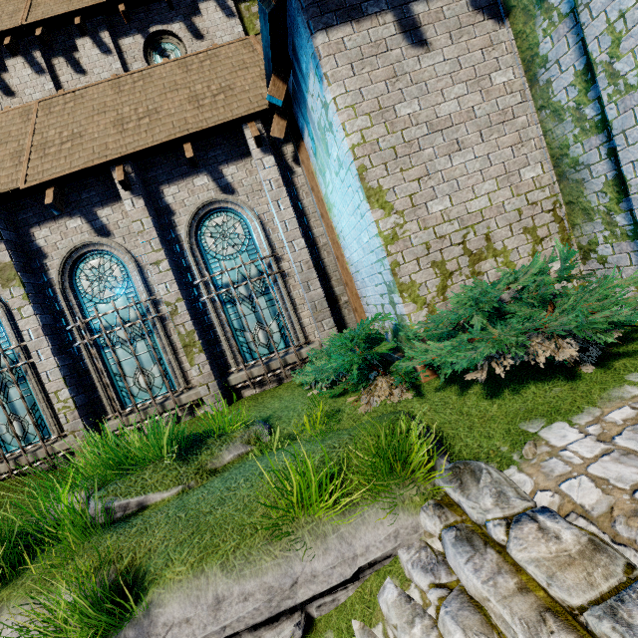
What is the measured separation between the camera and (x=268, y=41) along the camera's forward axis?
515 cm

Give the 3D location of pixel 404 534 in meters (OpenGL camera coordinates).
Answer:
(0.81, -2.04, -3.02)

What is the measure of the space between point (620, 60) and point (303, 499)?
5930 mm

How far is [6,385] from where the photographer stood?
7.34 metres

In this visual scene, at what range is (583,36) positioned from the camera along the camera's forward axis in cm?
385

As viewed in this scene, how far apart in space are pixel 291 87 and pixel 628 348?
23.8 ft

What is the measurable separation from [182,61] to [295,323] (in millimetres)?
7796

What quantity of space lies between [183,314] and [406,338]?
485cm

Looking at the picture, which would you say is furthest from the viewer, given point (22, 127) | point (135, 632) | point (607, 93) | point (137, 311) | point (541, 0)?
point (22, 127)

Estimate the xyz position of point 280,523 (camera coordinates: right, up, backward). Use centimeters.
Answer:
(-38, -201, -312)

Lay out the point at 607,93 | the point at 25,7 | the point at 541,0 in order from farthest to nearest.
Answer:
the point at 25,7
the point at 541,0
the point at 607,93

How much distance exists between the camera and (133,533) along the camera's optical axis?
3.60 m

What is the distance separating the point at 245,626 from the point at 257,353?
5096 millimetres

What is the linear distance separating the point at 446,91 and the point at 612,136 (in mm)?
2271

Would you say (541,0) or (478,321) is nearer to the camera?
(478,321)

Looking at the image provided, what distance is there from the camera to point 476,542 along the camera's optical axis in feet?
8.46

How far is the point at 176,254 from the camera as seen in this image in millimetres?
7480

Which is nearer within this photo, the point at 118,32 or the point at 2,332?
the point at 2,332

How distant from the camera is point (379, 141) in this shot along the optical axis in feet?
15.7

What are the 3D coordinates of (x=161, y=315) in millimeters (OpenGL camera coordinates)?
(-3695, 82, -7508)

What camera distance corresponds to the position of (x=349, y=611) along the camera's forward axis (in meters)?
3.02

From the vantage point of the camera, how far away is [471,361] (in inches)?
129

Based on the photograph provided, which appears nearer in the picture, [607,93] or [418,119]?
[607,93]
